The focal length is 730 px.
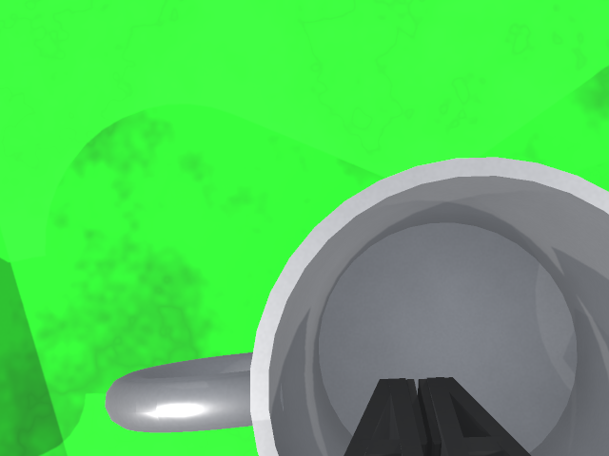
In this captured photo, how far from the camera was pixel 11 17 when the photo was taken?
220 millimetres

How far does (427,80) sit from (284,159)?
4.6cm

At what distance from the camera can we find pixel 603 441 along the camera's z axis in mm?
151

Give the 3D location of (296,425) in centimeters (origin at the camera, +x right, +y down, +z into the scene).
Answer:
(-0.2, 3.7, 13.9)

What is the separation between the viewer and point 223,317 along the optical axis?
0.671 feet

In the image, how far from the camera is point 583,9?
200mm

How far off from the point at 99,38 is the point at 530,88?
12.4 cm

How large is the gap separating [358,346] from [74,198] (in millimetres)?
92

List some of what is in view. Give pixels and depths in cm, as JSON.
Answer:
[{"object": "mug", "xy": [471, 309], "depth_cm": 19.3}]

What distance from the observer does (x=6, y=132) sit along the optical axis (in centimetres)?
21.7

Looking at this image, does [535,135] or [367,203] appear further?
[535,135]

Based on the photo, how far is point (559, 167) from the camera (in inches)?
7.75

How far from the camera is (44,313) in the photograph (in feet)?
0.69

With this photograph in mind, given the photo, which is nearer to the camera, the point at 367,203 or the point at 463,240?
the point at 367,203

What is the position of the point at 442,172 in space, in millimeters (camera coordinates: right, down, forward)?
(22, -9, 117)

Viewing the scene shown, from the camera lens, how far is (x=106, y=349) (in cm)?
20.8

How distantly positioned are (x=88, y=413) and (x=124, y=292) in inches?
1.39
